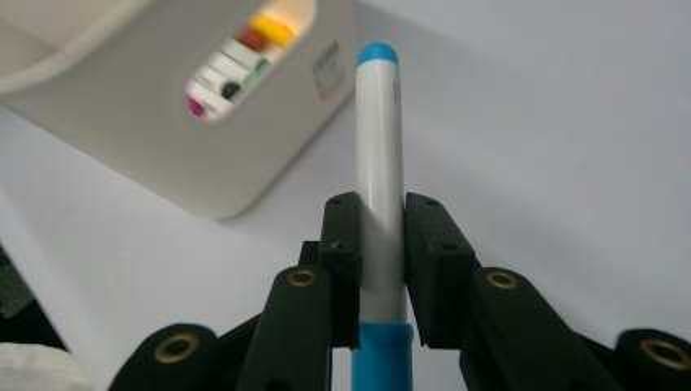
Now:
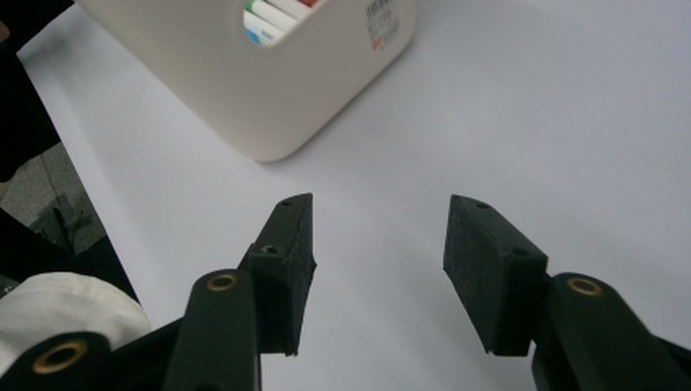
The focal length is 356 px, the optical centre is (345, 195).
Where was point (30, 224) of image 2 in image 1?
out of view
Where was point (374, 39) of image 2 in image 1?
[321, 91]
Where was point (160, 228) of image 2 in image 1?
[113, 296]
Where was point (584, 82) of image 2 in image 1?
[519, 121]
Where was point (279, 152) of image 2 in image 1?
[234, 208]
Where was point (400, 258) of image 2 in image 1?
hidden
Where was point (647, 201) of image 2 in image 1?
[581, 235]
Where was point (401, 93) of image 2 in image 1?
[352, 137]
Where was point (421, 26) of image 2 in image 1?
hidden
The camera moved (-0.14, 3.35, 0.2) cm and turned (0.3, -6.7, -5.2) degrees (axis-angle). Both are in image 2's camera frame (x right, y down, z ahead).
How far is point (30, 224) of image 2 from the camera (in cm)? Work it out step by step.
In image 1: out of view, so can't triangulate
Estimated depth ≈ 137.2 cm
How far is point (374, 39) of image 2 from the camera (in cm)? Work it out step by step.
In image 1: (321, 91)
Lens distortion: small
Corrected for the turn = (321, 91) rotated by (-0.3, 6.7, 5.2) degrees = (372, 93)
Disparity in y = 93 - 39 = 54 px
Pixels from centre = 93 - 195 = -102 px
Depth = (focal length · move down - pixels from centre · move ahead) / disparity = (356 · 3.35 - (-102) · 0.2) / 54 = (1192.6 - (-20.4)) / 54 = 1213 / 54 = 22.5 cm
